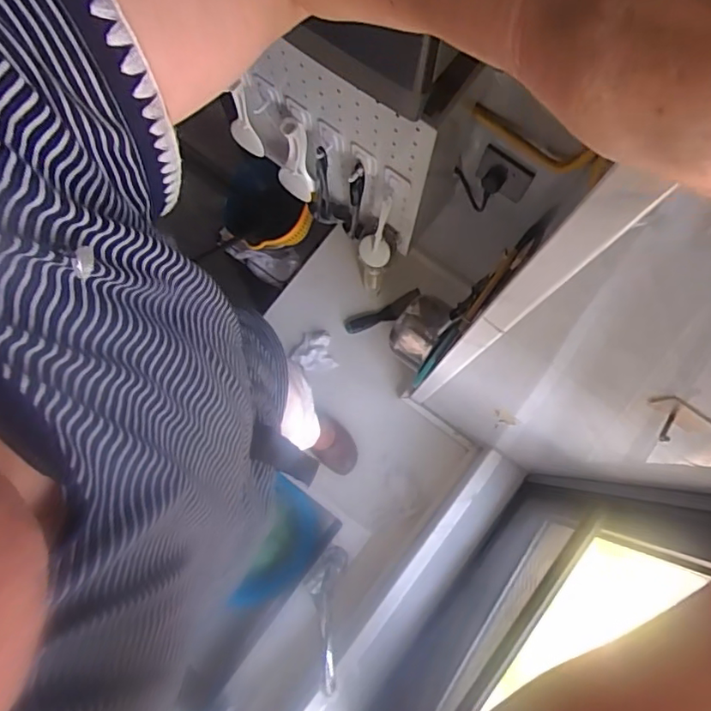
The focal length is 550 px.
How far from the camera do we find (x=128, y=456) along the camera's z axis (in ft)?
0.772

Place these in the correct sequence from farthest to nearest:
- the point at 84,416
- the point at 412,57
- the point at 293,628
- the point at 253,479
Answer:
the point at 293,628 > the point at 412,57 > the point at 253,479 > the point at 84,416

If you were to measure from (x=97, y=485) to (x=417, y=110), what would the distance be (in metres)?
0.538

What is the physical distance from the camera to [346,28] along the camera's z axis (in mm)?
550

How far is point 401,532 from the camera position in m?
1.268

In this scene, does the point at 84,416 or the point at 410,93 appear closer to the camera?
the point at 84,416

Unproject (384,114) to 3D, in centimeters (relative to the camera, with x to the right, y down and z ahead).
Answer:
(3.6, -29.7, 67.3)

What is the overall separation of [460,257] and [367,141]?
484 millimetres

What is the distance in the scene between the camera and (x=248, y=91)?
838mm

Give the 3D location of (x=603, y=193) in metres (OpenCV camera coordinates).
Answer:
(0.129, -0.084, 0.284)

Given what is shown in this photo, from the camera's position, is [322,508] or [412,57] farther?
[322,508]

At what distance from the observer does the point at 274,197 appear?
1.466 meters

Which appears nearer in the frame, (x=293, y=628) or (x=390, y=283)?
(x=293, y=628)

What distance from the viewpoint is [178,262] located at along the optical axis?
0.852 ft

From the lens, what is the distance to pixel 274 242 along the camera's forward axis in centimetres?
132.5

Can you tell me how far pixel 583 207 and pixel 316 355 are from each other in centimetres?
106.6

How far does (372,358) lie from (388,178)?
2.026ft

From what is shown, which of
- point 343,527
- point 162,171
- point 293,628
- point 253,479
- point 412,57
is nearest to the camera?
point 162,171

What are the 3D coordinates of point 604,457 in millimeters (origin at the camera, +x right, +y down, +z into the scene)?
(316, 130, 692)

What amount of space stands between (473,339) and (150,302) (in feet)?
1.428

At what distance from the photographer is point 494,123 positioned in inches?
31.07

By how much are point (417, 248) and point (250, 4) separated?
3.394 ft

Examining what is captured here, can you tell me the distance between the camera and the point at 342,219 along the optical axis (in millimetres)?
1004
